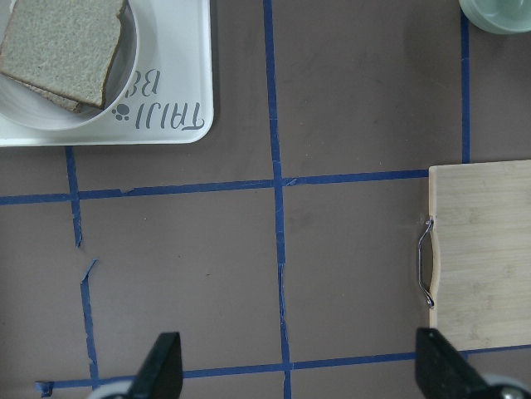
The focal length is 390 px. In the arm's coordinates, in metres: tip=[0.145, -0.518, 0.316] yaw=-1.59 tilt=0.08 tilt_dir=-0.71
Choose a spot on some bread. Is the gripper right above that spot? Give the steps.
Bread: at (60, 45)
Going straight down, the gripper lands at: (264, 234)
Gap right in the image ≈ -0.211 m
Gap up in the image ≈ 0.210 m
Image right, in the arm's axes = (cos(yaw), sin(yaw)) = (cos(-1.59), sin(-1.59)) = (-0.019, -1.000)
Image up, in the arm's axes = (-sin(yaw), cos(yaw)) = (1.000, -0.019)
Move = gap right × image right + gap up × image up = -0.211 × (-0.019, -1.000) + 0.210 × (1.000, -0.019) = (0.214, 0.207) m
New position = tip + move = (0.145, -0.518) + (0.214, 0.207) = (0.359, -0.311) m
Distance to move = √(0.214² + 0.207²) = 0.298 m
Lined up (within 0.02 m)? 0.298 ≥ 0.02, so no
